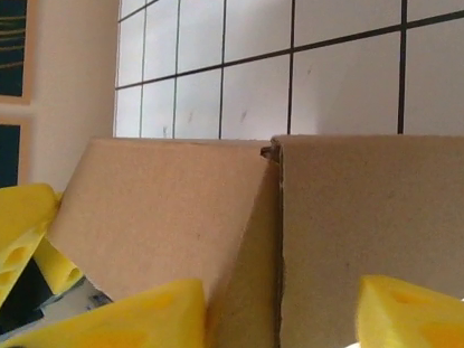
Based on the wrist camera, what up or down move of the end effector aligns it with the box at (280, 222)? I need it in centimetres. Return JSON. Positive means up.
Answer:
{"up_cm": 1.4}
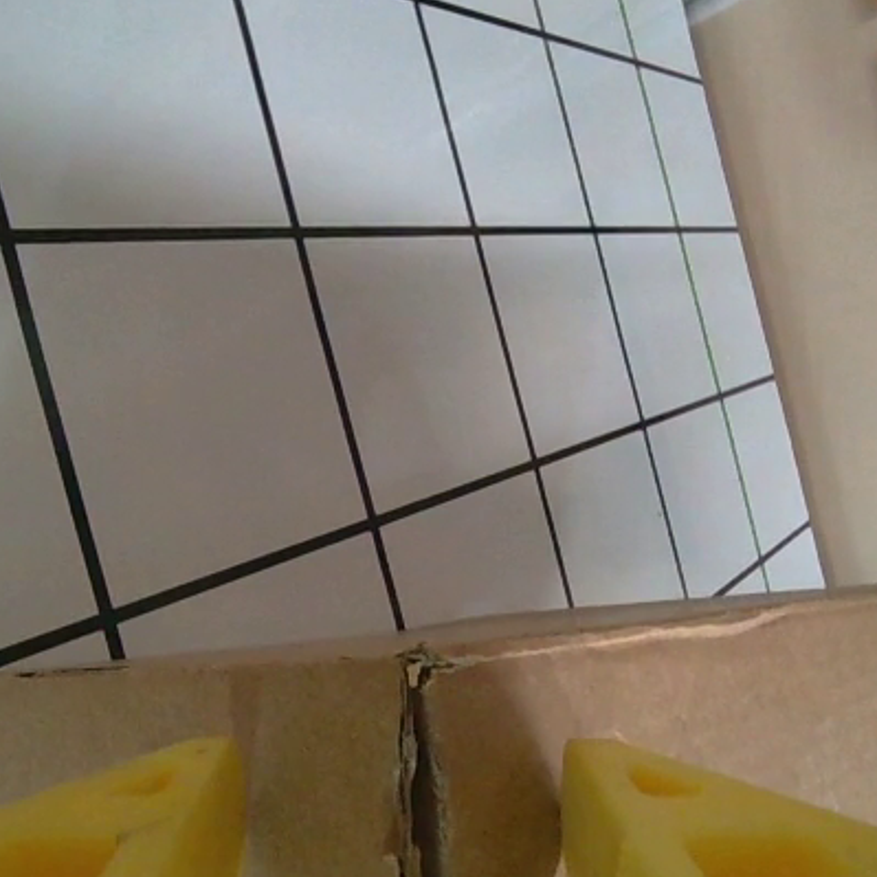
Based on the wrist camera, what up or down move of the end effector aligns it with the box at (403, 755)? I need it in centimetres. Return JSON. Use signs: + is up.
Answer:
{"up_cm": 1.1}
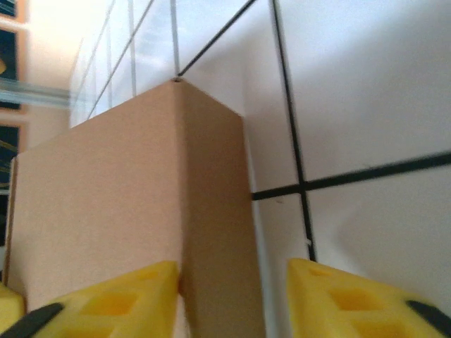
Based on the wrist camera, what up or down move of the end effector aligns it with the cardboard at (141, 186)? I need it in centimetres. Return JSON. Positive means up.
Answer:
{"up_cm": 1.7}
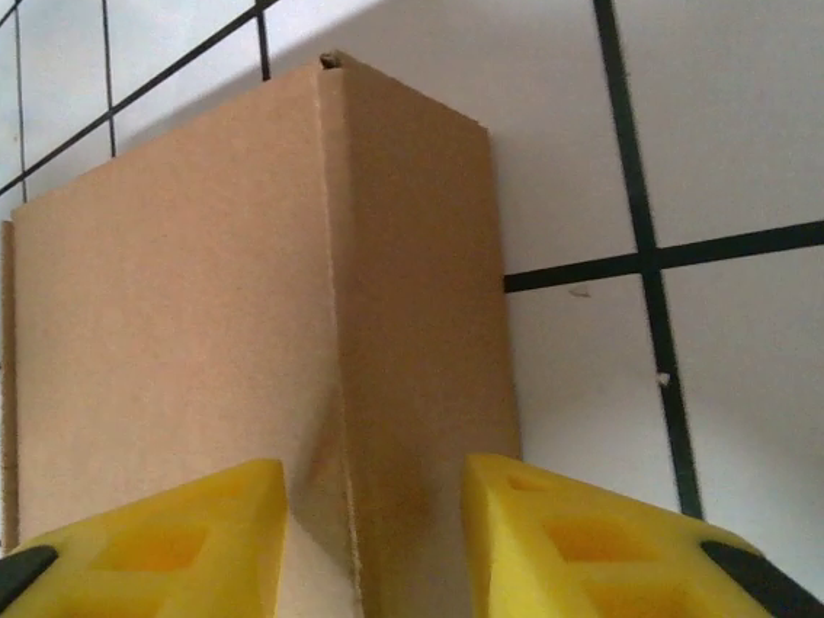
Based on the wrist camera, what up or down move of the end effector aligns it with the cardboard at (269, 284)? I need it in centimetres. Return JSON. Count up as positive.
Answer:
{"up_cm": 2.6}
